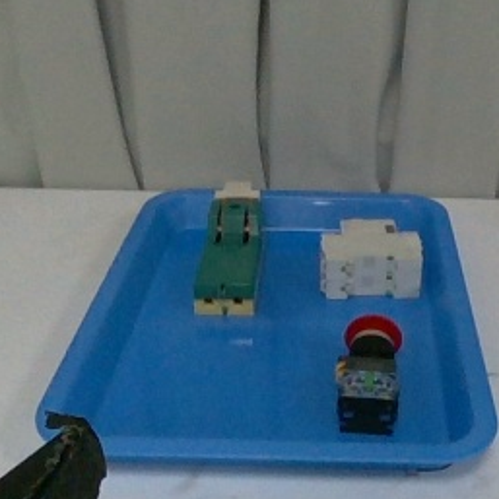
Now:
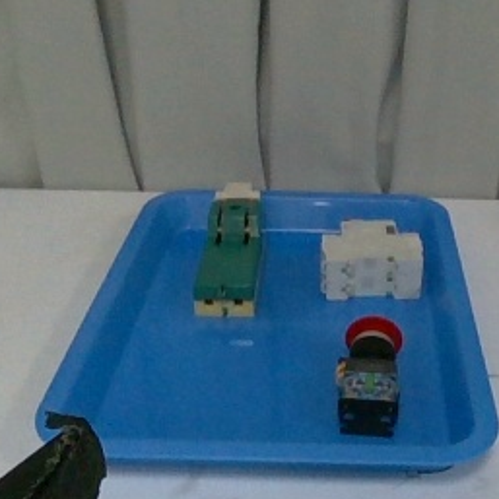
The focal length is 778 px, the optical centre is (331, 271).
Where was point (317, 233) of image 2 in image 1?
[316, 232]
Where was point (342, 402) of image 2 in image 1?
[342, 401]
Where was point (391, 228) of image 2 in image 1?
[390, 227]
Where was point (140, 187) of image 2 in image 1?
[140, 186]
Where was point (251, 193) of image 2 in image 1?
[251, 192]
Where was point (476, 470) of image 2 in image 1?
[475, 468]
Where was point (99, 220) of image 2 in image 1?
[99, 219]
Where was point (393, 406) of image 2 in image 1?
[392, 405]
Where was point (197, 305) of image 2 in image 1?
[196, 304]
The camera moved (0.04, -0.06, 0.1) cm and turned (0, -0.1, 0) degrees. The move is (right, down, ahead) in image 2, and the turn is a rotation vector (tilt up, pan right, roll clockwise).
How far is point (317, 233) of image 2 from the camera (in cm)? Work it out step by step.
Match in image 1: (316, 232)
Lens distortion: small
Without the rotation = (316, 232) rotated by (0, 0.1, 0) degrees = (317, 232)
Parallax in y = 232 - 233 = -1 px, too small to triangulate
Depth ~ 67.9 cm
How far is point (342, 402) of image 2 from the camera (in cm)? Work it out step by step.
Match in image 1: (342, 401)
Lens distortion: small
Without the rotation = (342, 401) rotated by (0, 0.1, 0) degrees = (343, 401)
Parallax in x = 343 - 342 = 1 px, too small to triangulate
Depth ~ 45.7 cm
